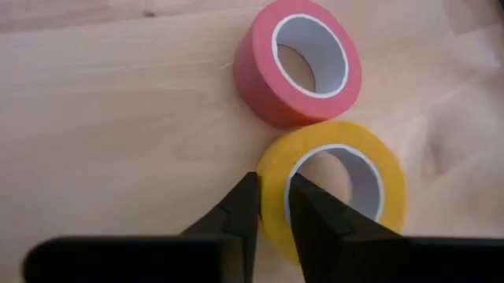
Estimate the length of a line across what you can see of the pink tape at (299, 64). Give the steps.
Actual size ≈ 5.5 cm
Edges: (253, 23), (342, 112)
Size in the image = sqrt((342 - 253)^2 + (112 - 23)^2) = 126 px
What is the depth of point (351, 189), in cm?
12.5
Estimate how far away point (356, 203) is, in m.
0.12
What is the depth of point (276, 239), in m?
0.09
